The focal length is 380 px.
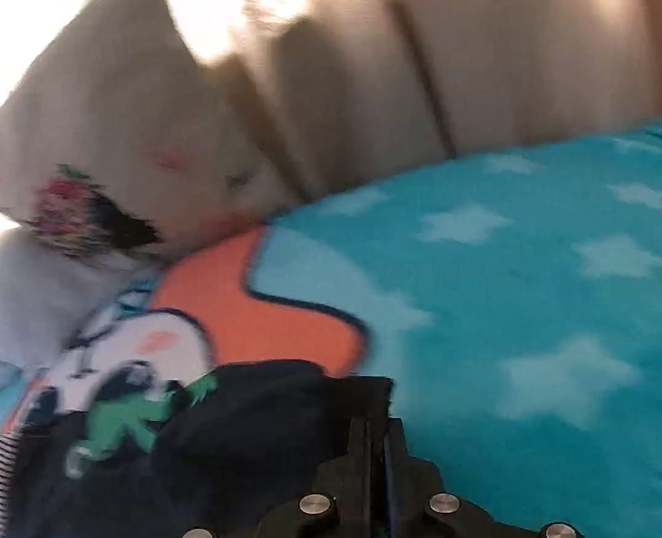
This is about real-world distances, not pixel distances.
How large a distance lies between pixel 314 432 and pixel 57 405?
1.174 feet

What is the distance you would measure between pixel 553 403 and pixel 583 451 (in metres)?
0.029

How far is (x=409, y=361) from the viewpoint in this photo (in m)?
0.198

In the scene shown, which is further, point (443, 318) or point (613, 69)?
point (613, 69)

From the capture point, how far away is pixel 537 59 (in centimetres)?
32.5

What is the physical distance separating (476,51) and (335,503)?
0.403 meters

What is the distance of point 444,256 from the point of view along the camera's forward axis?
0.254m

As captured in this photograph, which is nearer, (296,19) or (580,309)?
(580,309)

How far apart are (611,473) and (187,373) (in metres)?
0.274

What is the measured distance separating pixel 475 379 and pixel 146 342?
0.931 feet

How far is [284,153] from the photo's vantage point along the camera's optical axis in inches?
15.08

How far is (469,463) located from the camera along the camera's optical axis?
0.140 meters

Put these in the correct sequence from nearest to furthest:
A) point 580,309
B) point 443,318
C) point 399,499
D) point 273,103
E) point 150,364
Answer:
1. point 399,499
2. point 580,309
3. point 443,318
4. point 150,364
5. point 273,103

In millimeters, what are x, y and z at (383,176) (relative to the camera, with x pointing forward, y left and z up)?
(405, -56, 103)

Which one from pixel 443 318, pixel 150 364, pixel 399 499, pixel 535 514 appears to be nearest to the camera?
pixel 399 499

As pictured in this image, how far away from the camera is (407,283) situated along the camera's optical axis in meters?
0.248

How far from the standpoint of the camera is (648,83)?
293mm

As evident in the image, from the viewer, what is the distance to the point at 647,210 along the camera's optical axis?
214 millimetres

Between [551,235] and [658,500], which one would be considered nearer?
[658,500]

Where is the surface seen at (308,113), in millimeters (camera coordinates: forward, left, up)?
(363, 25, 160)

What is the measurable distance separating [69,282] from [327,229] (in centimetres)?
33.2

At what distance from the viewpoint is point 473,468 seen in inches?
5.39

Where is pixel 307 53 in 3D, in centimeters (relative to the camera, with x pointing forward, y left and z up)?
(32.8, 2.8, 21.5)
